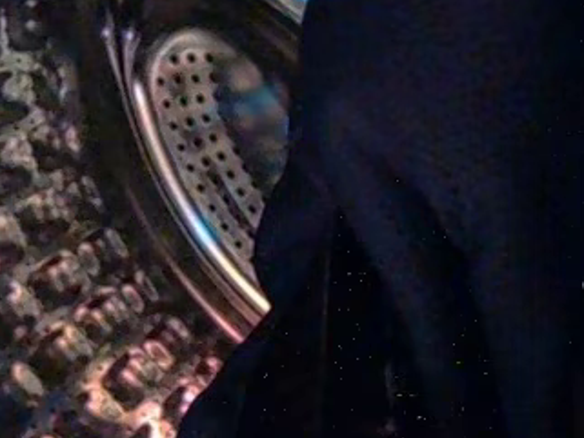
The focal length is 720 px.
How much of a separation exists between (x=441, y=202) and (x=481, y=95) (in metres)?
0.01

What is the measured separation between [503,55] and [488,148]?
12 mm

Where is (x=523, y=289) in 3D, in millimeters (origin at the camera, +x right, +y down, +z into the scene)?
(29, 9, 88)

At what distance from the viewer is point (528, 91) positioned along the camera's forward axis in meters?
0.09

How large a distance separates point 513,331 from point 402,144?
0.03 m

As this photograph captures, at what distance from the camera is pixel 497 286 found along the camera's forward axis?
0.290 feet

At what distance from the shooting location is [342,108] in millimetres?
101

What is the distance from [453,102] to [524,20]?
0.01 metres

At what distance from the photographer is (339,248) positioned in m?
0.09

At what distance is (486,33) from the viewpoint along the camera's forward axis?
0.295ft

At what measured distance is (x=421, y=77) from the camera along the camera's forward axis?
0.09 metres

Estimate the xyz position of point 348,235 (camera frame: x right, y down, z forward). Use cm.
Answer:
(0.8, 0.2, 9.6)

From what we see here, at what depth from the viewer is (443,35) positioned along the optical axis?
0.09 meters

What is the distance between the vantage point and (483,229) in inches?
3.51

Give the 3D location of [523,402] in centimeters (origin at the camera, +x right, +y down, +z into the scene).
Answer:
(2.7, 2.2, 8.4)

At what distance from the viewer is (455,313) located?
0.294ft
